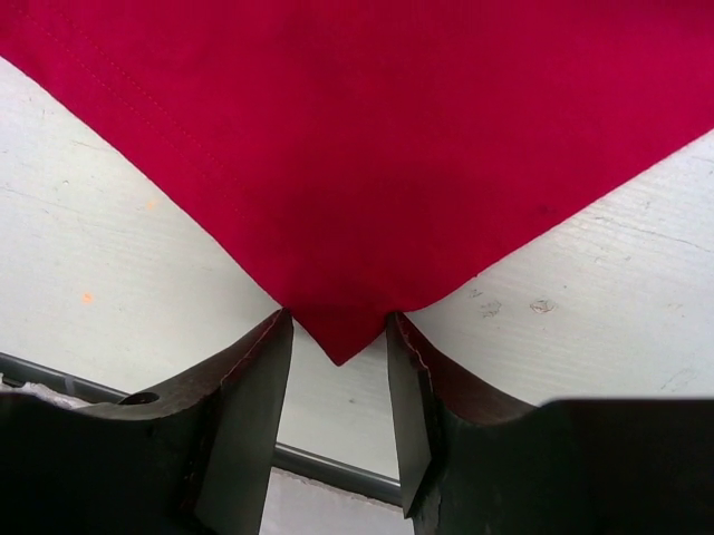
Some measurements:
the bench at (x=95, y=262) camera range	0.165 metres
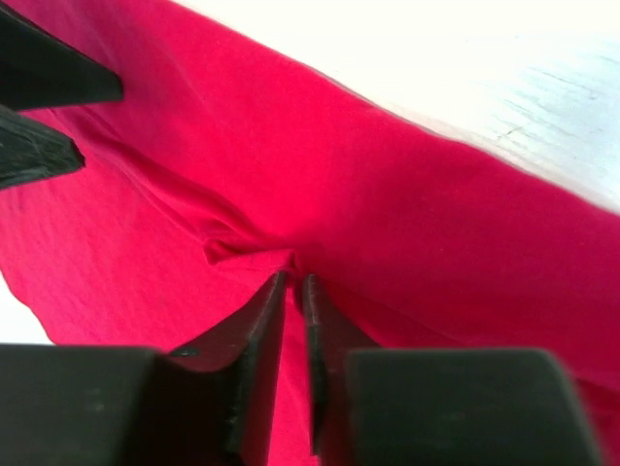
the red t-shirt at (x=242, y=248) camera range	0.183 metres
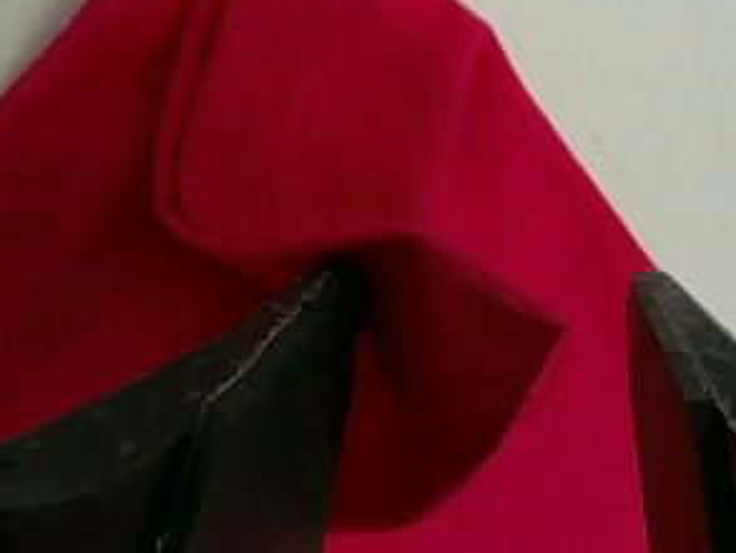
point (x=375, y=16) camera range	0.170 metres
